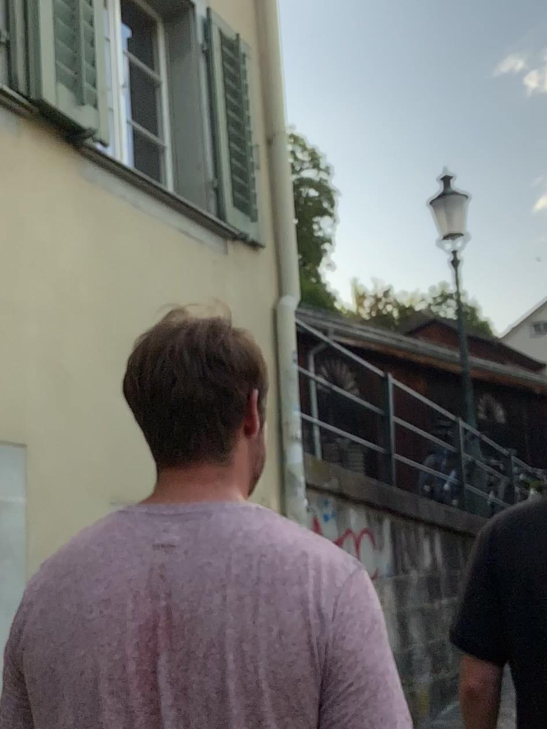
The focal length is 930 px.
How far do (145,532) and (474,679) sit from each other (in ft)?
3.72

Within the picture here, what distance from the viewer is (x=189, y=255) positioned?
4599mm

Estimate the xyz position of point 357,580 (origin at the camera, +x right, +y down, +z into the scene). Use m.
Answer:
(0.10, 0.26, 1.10)

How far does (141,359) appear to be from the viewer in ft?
3.85

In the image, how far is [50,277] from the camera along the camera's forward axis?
11.6ft

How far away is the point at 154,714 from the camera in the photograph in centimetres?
99

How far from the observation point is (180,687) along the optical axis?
0.98 meters

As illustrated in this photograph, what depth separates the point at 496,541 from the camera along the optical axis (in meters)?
1.94

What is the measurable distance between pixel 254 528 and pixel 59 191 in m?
2.83

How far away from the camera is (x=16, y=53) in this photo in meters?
3.49

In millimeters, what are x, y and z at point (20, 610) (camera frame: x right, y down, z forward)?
(-309, 300, 1117)

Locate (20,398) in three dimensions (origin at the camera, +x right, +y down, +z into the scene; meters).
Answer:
(-0.89, 0.12, 3.27)

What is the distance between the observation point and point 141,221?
419 centimetres

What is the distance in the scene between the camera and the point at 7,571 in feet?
9.86

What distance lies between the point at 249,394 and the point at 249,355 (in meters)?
0.05
